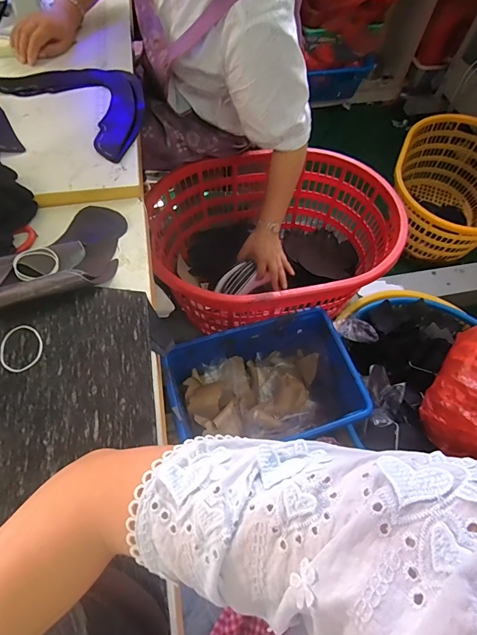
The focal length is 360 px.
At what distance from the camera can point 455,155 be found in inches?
63.81

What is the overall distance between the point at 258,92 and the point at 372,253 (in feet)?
1.671

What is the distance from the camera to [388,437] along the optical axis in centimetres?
90.8

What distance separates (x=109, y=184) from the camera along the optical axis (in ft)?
1.879

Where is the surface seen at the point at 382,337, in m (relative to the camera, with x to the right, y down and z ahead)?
(0.401, 0.056, 1.002)

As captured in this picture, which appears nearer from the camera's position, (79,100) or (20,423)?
(20,423)

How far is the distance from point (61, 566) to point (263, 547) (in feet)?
0.410

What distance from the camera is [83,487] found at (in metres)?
0.229

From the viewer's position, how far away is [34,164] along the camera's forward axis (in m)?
0.585

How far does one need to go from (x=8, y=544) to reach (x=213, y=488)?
5.35 inches

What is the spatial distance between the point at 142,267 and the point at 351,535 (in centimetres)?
45.1

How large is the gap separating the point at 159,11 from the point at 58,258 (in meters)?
0.549

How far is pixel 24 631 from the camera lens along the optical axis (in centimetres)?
20.5

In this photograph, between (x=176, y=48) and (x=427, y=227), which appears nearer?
(x=176, y=48)

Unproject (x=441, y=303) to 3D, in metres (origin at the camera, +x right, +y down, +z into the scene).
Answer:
(0.586, -0.040, 1.041)

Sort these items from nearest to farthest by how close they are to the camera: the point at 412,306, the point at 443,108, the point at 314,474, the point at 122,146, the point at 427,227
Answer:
the point at 314,474 → the point at 122,146 → the point at 412,306 → the point at 427,227 → the point at 443,108

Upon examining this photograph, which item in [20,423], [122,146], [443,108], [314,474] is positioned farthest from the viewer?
[443,108]

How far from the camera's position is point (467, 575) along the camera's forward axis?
0.121 metres

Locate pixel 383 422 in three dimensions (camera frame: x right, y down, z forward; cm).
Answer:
(37.7, 27.1, 93.4)

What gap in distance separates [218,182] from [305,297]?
45.6cm

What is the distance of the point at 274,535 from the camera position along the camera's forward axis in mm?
175

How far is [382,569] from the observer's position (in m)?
0.145

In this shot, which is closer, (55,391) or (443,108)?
(55,391)
